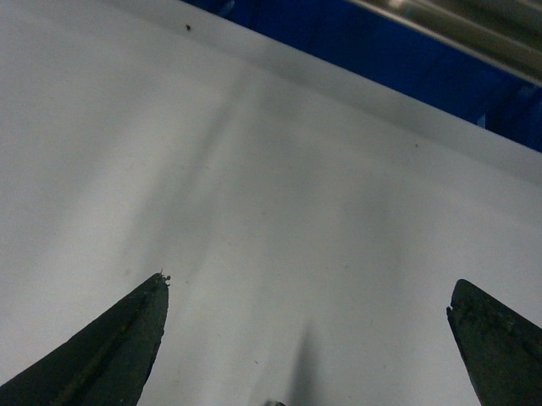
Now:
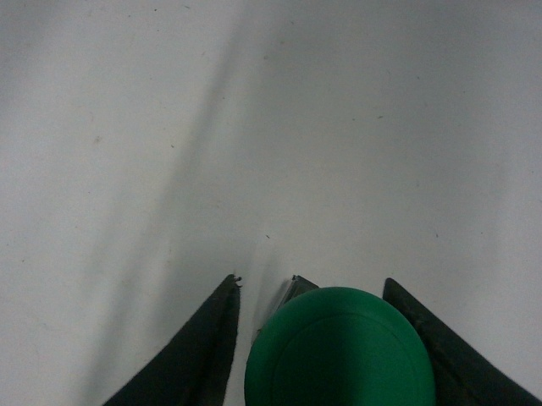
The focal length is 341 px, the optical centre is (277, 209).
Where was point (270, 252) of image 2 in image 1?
[257, 376]
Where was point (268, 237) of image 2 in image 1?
[256, 363]
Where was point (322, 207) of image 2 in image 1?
[299, 339]
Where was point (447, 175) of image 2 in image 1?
[394, 316]
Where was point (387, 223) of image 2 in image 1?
[348, 355]
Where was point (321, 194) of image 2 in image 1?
[299, 328]
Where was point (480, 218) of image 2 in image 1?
[417, 353]
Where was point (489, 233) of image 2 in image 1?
[423, 365]
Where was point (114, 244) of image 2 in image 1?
hidden
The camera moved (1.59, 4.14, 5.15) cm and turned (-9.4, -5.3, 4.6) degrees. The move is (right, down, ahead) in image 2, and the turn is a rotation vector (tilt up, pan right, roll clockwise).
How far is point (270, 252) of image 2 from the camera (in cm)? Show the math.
In image 1: (257, 376)
Lens distortion: small
Without the rotation = (257, 376) rotated by (9.4, 5.3, -4.6) degrees = (299, 311)
Shift in y = 311 - 252 = 59 px
Pixels from centre = 311 - 209 = 102 px
Depth = (focal length × move down - pixels from centre × move ahead) / shift = (341 × 4.14 - 102 × 5.15) / 59 = (1411.74 - 525.3) / 59 = 886.44 / 59 = 15.0 cm
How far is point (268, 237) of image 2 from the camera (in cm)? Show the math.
In image 1: (256, 363)
Lens distortion: small
Without the rotation = (256, 363) rotated by (9.4, 5.3, -4.6) degrees = (297, 300)
Shift in y = 300 - 237 = 63 px
Pixels from centre = 300 - 209 = 91 px
Depth = (focal length × move down - pixels from centre × move ahead) / shift = (341 × 4.14 - 91 × 5.15) / 63 = (1411.74 - 468.65) / 63 = 943.09 / 63 = 15.0 cm
